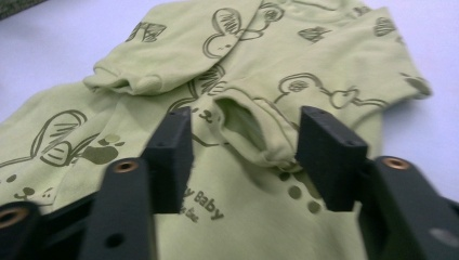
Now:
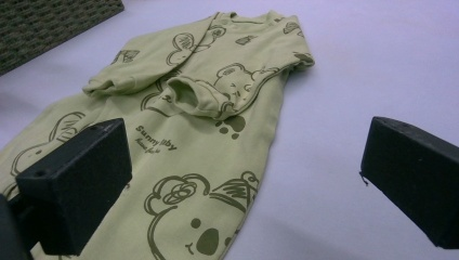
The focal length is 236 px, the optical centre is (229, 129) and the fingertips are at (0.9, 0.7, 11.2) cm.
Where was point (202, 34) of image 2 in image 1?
[252, 13]
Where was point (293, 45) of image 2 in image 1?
[395, 59]
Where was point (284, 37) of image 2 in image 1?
[376, 41]
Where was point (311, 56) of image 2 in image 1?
[427, 85]
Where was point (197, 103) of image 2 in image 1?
[263, 146]
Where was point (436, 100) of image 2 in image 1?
out of view
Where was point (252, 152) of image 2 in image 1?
[349, 250]
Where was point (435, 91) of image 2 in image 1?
out of view
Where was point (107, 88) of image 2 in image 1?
[120, 87]
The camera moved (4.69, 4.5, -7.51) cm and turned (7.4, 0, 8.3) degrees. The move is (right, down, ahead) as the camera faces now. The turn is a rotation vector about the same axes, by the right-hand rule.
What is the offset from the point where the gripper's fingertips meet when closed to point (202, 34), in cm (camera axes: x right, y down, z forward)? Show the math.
In image 1: (252, 13)
Lens distortion: small
Without the rotation = (252, 13) rotated by (-7.4, 0, -8.3) degrees = (237, 47)
Disparity in x = 237 − 202 = 35 px
Pixels from centre = 237 − 229 = 8 px
Depth = (focal length × move right − pixels from centre × move ahead) / disparity = (236 × 4.69 − 8 × (-7.51)) / 35 = (1106.84 − (-60.08)) / 35 = 1166.92 / 35 = 33.3 cm
Right of the camera ≈ -3.7 cm
Down from the camera ≈ -13.6 cm
Offset = (right, down, depth) − fingertips = (-3.7, -13.6, 33.3) − (0.9, 0.7, 11.2) = (-4.6, -14.3, 22.1) cm
Between the fingers? no
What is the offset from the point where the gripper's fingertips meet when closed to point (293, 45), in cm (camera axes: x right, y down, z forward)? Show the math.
In image 1: (395, 59)
Lens distortion: small
Without the rotation = (395, 59) rotated by (-7.4, 0, -8.3) degrees = (380, 69)
Disparity in x = 380 − 293 = 87 px
Pixels from centre = 380 − 229 = 151 px
Depth = (focal length × move right − pixels from centre × move ahead) / disparity = (236 × 4.69 − 151 × (-7.51)) / 87 = (1106.84 − (-1134.01)) / 87 = 2240.85 / 87 = 25.8 cm
Right of the camera ≈ 7.1 cm
Down from the camera ≈ -9.3 cm
Offset = (right, down, depth) − fingertips = (7.1, -9.3, 25.8) − (0.9, 0.7, 11.2) = (6.2, -10.0, 14.6) cm
Between the fingers? no
